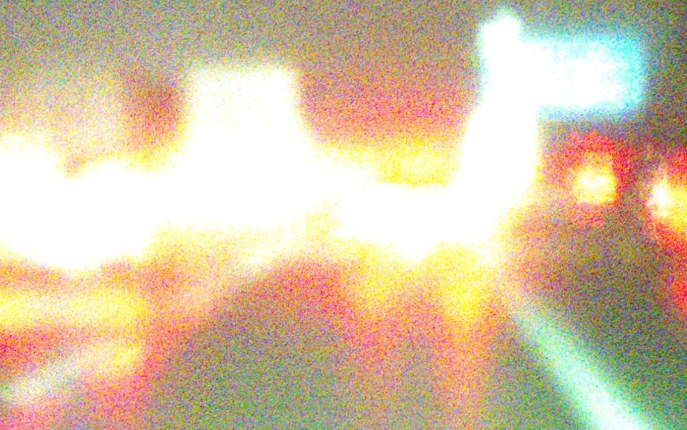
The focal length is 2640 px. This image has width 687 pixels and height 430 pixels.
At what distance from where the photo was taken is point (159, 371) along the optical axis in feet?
152

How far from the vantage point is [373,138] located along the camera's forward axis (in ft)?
152

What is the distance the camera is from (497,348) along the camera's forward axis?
46.3 m

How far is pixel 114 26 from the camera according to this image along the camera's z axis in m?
46.4

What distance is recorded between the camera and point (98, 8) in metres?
46.3

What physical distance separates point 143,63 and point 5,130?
2.67m

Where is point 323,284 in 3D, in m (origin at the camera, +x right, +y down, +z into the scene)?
(-0.36, 1.21, 46.36)

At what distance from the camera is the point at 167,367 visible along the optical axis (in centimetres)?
4659

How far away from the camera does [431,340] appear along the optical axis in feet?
152

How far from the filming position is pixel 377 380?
1824 inches

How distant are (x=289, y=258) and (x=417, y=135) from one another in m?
3.10

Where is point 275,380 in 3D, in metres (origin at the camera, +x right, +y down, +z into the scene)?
(-1.19, 2.88, 46.48)

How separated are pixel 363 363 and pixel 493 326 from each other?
2389 mm

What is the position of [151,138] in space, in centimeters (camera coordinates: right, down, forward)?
(-336, -133, 4647)

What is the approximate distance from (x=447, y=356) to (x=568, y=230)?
120 inches

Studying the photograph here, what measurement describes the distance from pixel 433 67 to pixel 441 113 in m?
0.81

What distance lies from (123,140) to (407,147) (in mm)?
4984

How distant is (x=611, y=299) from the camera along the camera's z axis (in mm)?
46042
